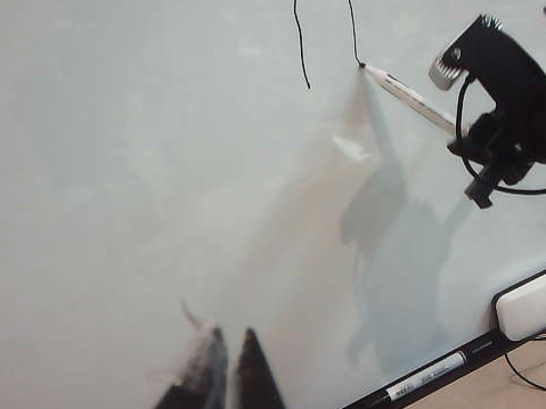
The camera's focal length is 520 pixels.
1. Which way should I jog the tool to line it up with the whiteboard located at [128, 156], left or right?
Left
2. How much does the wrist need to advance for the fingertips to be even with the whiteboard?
34.7cm
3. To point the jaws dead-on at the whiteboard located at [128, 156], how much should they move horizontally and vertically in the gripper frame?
Left 13.6cm, down 16.7cm
